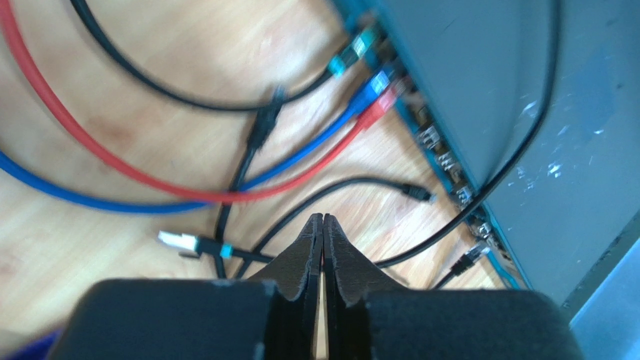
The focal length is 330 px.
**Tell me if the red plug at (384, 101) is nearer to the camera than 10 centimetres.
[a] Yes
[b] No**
[b] No

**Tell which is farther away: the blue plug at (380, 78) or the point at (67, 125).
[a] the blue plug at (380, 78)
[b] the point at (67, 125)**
[a] the blue plug at (380, 78)

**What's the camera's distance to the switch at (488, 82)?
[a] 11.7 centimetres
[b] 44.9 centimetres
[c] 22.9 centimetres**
[c] 22.9 centimetres

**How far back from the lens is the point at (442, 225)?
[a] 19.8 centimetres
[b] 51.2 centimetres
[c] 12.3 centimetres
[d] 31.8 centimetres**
[d] 31.8 centimetres

